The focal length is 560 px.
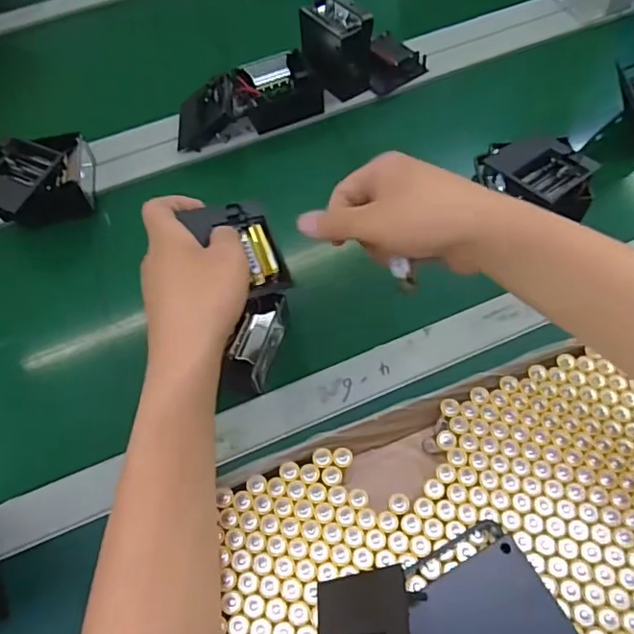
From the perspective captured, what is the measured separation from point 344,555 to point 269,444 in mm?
117

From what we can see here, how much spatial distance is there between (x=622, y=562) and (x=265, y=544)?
8.85 inches

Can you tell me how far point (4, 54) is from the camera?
904mm

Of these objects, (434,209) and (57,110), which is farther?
(57,110)

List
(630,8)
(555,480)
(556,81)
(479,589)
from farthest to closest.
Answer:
(556,81)
(630,8)
(555,480)
(479,589)

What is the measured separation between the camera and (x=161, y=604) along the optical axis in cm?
30.4

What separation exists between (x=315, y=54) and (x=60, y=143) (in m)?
0.304

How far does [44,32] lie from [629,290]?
98.0 cm

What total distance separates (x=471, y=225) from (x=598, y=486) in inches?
7.78

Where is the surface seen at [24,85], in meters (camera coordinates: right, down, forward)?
(-0.504, -0.398, 0.962)

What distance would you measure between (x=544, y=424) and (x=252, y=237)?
0.856ft

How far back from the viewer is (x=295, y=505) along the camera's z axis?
1.240 ft

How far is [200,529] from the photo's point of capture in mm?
334

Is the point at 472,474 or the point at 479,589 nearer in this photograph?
the point at 479,589

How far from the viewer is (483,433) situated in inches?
15.56

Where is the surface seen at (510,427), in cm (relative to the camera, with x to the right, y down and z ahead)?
(13.7, 7.9, 39.6)

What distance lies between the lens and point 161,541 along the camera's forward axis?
12.18 inches

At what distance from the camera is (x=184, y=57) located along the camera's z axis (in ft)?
3.458

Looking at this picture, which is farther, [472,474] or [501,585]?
[472,474]

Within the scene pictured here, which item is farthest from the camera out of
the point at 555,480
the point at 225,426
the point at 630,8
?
the point at 630,8

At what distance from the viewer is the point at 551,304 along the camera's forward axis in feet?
1.101

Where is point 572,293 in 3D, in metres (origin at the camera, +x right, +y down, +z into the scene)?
(0.149, -0.014, 0.327)

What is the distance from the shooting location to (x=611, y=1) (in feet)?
2.303
